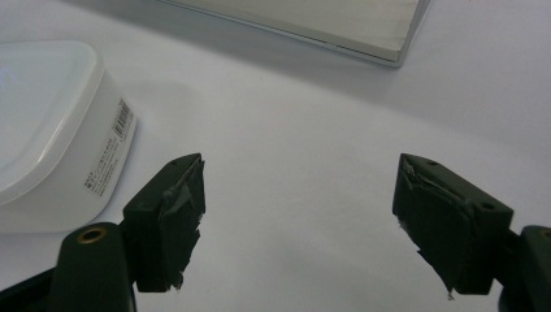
1. Calculate the distance from the surface at 74,147 to the container @ 52,130. In meters, please. Format: JSON
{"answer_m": 0.015}
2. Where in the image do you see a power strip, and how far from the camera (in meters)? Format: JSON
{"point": null, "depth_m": null}
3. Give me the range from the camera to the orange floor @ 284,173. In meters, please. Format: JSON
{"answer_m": null}
